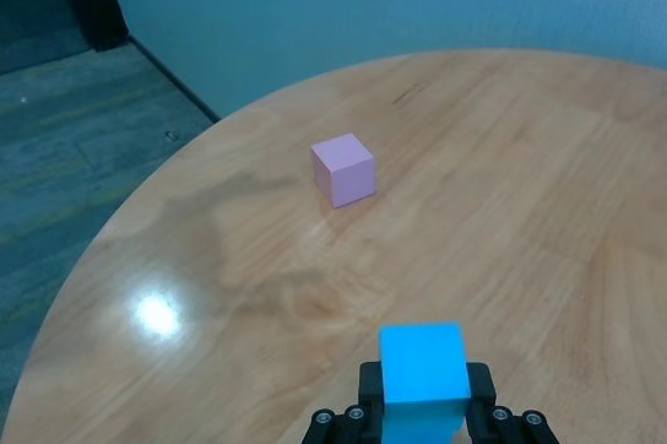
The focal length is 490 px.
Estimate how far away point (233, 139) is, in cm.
35.6
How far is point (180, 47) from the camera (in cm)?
156.5
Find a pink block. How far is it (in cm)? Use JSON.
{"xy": [341, 160], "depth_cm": 29.5}
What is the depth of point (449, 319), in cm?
25.6
